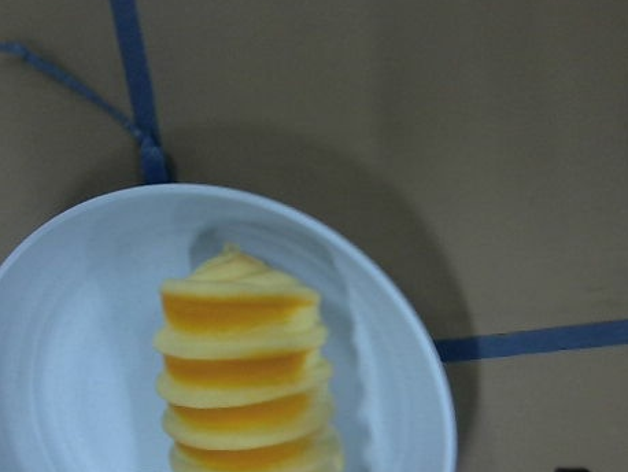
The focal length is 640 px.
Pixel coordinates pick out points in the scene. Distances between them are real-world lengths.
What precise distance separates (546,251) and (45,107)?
20.4 centimetres

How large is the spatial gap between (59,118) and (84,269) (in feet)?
0.20

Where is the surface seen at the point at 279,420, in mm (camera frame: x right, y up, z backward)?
(-12, -64, -220)

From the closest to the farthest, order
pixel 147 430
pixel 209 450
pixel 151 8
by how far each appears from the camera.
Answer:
pixel 209 450 < pixel 151 8 < pixel 147 430

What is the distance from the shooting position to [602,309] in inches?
9.52

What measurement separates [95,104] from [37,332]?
0.10 m

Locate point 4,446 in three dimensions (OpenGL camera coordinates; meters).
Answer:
(-0.134, -0.091, -0.273)

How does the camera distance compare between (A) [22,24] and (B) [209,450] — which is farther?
(A) [22,24]

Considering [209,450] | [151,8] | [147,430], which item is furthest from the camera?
[147,430]

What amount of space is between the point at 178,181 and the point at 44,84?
6.6 cm

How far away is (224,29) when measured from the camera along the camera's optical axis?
241 mm

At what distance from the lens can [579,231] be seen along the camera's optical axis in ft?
0.78

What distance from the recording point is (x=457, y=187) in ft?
0.79

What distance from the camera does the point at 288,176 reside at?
9.81 inches

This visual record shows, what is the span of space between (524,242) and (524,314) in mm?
29

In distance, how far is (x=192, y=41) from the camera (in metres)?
0.24

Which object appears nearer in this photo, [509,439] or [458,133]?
[458,133]

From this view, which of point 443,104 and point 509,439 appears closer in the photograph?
point 443,104

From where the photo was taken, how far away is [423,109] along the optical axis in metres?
0.24

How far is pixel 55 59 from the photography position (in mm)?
253

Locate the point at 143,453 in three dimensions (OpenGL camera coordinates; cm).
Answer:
(-7.6, -9.7, -28.2)

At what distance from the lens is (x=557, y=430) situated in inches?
10.02

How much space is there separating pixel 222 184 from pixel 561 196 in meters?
0.13
